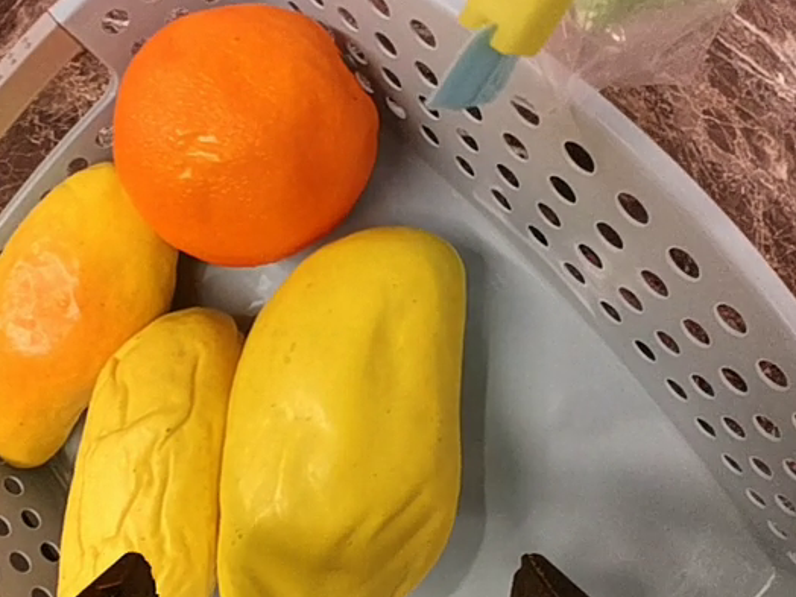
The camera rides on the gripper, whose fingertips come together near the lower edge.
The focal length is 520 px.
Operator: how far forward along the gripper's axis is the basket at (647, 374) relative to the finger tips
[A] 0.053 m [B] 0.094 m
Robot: [A] 0.053 m
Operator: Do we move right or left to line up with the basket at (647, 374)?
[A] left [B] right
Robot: [B] right
